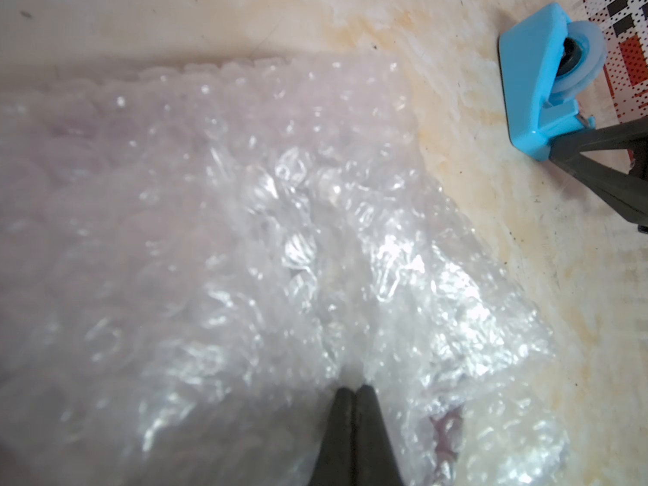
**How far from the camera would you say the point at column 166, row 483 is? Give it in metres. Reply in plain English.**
The distance from the camera to the point at column 166, row 483 is 0.080 m.

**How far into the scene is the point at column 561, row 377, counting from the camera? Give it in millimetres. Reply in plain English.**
The point at column 561, row 377 sits 184 mm from the camera.

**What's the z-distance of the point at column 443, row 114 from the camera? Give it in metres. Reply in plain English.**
The z-distance from the camera to the point at column 443, row 114 is 0.164 m.

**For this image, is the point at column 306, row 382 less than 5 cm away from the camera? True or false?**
False

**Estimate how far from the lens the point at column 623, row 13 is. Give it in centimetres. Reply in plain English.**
Seen from the camera, the point at column 623, row 13 lies at a depth of 39.3 cm.

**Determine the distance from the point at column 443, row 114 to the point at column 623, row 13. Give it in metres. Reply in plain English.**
The point at column 623, row 13 lies at a distance from the point at column 443, row 114 of about 0.514 m.

